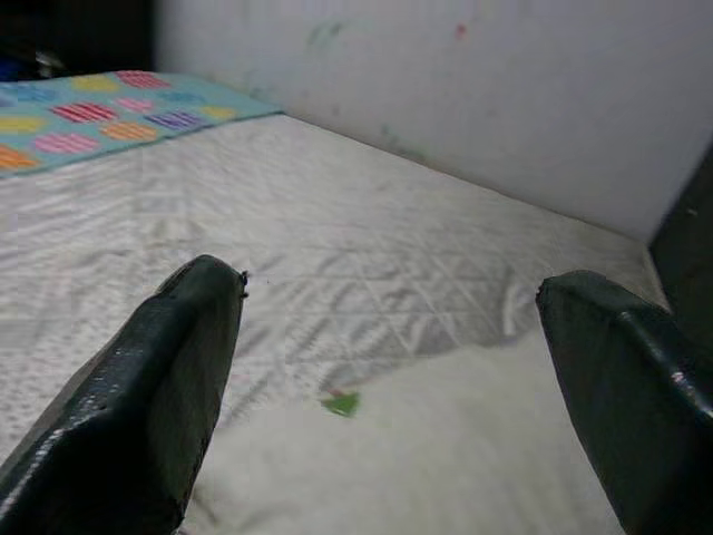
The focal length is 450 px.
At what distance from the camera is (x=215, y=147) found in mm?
1154

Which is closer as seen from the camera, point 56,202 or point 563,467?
point 563,467

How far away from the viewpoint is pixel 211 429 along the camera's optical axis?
87mm

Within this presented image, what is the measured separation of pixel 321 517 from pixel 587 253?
0.998 m

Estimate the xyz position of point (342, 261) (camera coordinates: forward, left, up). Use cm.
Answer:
(82.9, 2.8, 0.6)

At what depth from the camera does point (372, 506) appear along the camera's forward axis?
304mm

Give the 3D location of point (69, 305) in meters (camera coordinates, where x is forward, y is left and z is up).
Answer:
(0.594, 0.377, -0.054)

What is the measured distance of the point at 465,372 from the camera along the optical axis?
1.414ft

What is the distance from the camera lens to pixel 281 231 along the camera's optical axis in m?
0.869

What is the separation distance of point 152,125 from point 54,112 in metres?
0.223

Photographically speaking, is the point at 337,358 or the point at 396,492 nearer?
the point at 396,492

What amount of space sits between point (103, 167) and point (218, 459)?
31.13 inches

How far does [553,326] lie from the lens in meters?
0.100

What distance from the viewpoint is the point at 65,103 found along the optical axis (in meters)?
1.185

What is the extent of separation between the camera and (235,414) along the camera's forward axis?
513mm

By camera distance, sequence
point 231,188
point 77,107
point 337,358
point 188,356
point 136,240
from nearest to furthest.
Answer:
1. point 188,356
2. point 337,358
3. point 136,240
4. point 231,188
5. point 77,107

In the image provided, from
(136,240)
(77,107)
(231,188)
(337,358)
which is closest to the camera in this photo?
(337,358)

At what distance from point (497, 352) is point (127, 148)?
953 mm

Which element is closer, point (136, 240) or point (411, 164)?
point (136, 240)

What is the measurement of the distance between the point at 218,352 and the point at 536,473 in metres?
0.322

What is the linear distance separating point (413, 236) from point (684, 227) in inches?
24.29

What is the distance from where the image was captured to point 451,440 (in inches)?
13.67

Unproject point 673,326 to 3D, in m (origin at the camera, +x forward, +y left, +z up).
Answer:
(0.070, -0.049, -0.009)
